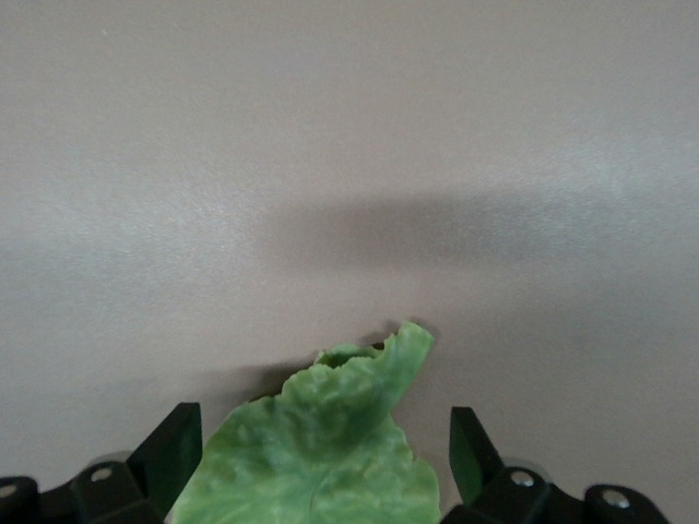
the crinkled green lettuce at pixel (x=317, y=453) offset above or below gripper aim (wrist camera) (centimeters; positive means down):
+2.0
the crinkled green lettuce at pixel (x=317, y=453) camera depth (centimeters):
18.3
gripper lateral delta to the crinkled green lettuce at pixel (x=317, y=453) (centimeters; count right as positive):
-0.5
